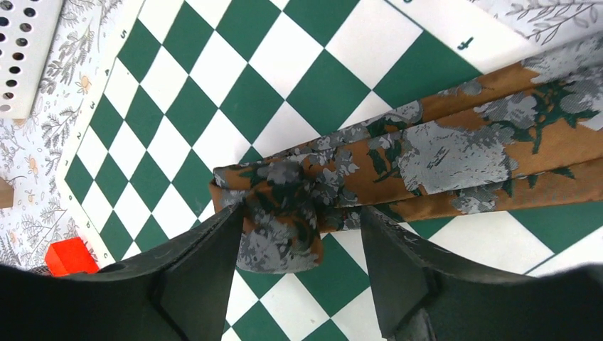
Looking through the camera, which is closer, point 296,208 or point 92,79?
point 296,208

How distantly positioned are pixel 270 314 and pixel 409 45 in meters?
0.183

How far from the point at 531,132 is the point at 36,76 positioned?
0.412 metres

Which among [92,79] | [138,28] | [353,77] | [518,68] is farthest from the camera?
[92,79]

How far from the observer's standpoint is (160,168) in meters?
0.242

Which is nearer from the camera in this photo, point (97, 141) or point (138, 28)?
point (138, 28)

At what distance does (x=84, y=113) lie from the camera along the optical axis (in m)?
0.282

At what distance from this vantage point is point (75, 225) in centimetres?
31.0

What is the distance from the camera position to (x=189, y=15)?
214mm

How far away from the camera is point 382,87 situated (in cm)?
15.9

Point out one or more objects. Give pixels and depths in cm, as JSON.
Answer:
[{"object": "green-and-white chessboard", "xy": [235, 78], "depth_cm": 20.1}]

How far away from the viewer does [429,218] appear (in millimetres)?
150

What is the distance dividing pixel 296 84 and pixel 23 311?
0.162 m

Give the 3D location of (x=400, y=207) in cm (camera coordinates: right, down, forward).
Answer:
(4.9, 1.7, 15.2)

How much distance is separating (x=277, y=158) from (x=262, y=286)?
0.291ft

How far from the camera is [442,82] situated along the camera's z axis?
14.6 cm

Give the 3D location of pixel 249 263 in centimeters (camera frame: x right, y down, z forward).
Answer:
(-2.7, 4.5, 15.4)

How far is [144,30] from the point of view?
236 millimetres
